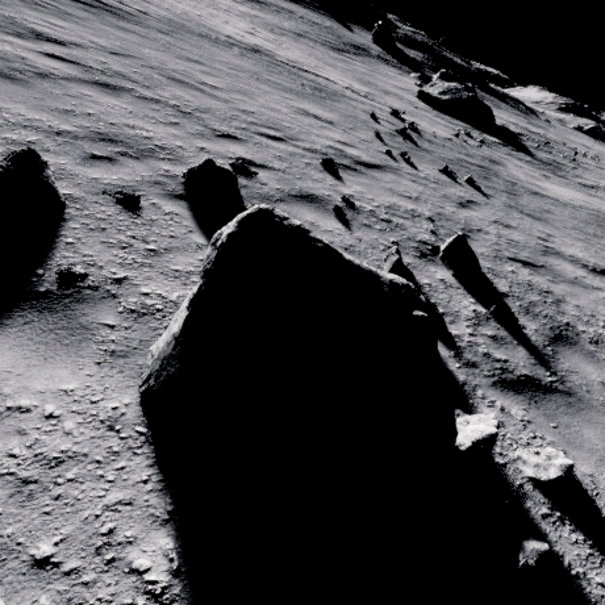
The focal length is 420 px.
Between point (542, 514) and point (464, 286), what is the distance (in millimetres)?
3370

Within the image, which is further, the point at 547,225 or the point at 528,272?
the point at 547,225

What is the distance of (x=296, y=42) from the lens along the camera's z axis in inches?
1178

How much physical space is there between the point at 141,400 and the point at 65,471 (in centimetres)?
56

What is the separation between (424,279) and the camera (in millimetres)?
5435

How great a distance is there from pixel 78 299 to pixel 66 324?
283 mm

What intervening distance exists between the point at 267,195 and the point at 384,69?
40733 millimetres

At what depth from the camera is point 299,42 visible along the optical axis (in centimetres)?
3082

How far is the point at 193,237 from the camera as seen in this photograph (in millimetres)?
4421

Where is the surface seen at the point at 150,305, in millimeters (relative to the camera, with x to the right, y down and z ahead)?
(-1153, 23, 3357)

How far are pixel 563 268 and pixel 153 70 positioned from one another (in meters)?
9.51

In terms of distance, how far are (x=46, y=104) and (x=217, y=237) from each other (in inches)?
199

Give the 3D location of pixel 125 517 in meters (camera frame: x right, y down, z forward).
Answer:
(-0.83, 1.02, 2.08)

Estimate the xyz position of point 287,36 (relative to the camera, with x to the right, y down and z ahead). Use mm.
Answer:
(-977, -19773, 31384)

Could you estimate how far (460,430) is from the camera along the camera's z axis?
3011 millimetres

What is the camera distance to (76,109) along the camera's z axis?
612cm

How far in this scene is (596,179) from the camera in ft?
84.3

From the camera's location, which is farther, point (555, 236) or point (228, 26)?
point (228, 26)

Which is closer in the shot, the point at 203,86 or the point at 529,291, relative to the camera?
the point at 529,291

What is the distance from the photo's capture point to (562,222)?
11397 millimetres

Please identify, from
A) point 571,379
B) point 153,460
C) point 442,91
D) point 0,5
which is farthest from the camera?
point 442,91

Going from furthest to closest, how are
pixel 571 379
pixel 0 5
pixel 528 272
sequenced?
1. pixel 0 5
2. pixel 528 272
3. pixel 571 379

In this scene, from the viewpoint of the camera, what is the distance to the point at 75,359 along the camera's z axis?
8.96 ft
